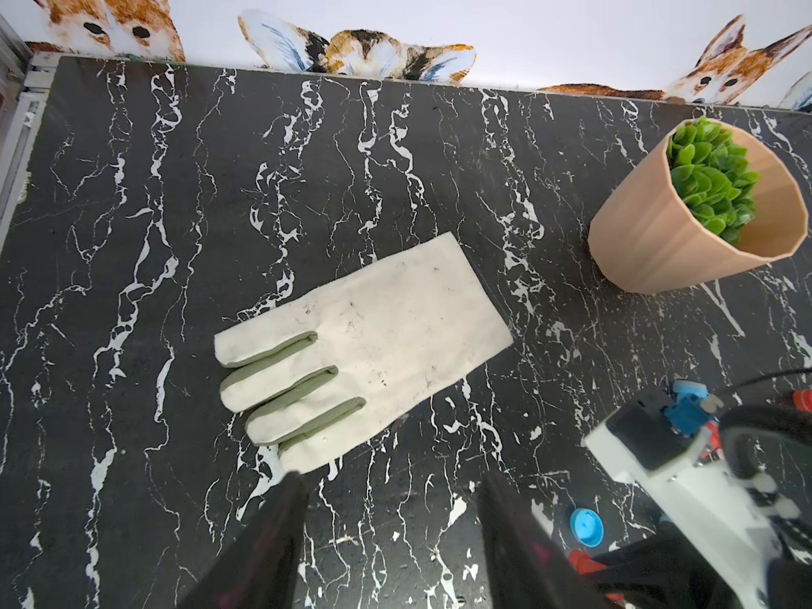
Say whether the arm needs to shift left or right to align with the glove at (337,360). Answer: left
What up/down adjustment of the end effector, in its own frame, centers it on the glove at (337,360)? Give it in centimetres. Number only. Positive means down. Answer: 9.6
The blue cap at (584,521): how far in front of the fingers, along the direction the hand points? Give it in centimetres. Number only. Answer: 12.1
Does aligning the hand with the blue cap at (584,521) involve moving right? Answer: yes
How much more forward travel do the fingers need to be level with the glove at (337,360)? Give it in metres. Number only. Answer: 0.185
